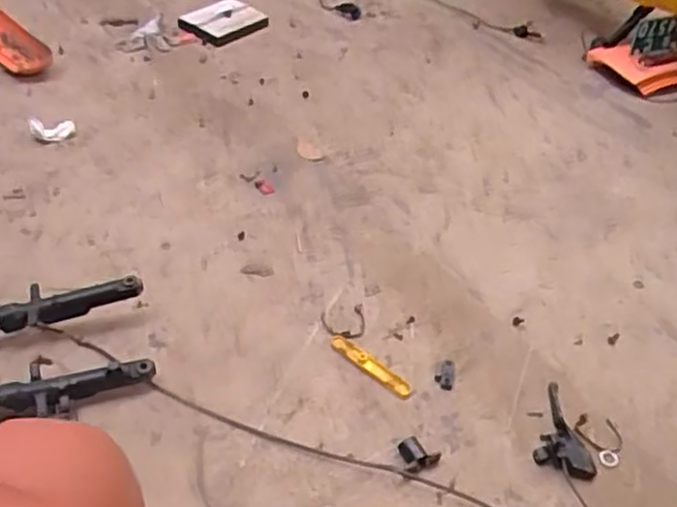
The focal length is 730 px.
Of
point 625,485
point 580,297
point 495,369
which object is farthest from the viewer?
point 580,297

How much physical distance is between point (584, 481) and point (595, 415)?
118mm

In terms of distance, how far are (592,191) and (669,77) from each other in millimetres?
572

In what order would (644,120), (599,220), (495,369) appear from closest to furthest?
(495,369), (599,220), (644,120)

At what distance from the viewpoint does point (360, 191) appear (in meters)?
1.449

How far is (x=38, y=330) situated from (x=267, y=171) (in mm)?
532

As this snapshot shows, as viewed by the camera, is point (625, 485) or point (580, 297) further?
point (580, 297)

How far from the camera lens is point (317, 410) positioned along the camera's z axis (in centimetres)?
107.5

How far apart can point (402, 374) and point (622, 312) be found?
42.9 cm

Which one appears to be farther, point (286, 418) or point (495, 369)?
point (495, 369)

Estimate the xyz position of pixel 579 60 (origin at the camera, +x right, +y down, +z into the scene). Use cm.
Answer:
(63.4, -50.9, 194.9)

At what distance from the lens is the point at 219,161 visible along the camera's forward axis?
1.427 meters

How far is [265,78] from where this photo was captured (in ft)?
5.395

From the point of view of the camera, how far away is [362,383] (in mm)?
1118

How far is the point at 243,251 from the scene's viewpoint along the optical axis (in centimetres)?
128.6

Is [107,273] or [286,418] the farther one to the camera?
[107,273]

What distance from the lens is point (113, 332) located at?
3.711 feet

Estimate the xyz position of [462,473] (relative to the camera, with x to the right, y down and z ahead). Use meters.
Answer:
(0.173, 0.308, 1.025)

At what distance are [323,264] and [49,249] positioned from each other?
482mm

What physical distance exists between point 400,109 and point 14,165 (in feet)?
2.773

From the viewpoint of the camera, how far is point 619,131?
67.80 inches

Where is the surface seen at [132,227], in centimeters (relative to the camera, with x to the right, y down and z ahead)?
(-37.3, -4.6, 130.2)

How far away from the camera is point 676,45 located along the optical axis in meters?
1.922
